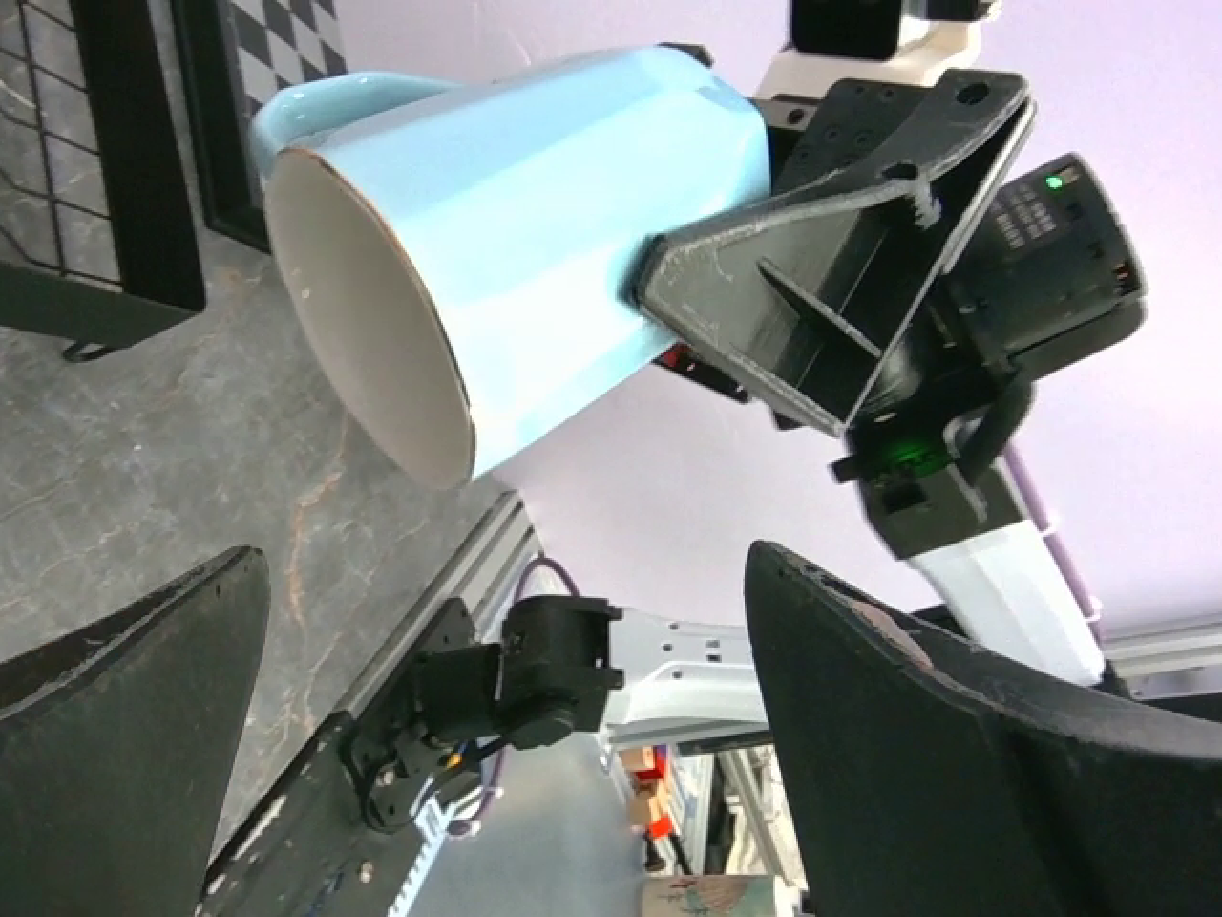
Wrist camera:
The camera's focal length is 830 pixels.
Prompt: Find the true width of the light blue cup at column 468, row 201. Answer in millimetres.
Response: ~97 millimetres

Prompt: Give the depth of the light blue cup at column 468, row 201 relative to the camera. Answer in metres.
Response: ~0.158 metres

